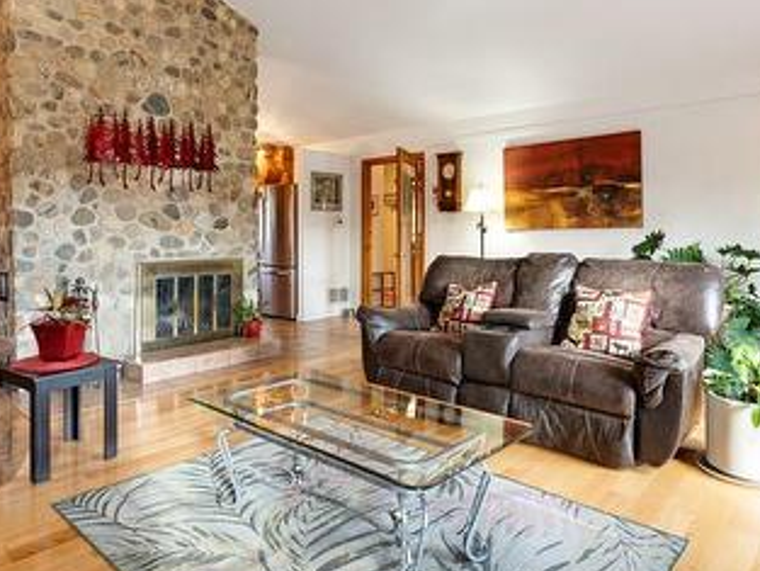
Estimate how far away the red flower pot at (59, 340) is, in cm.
267.8
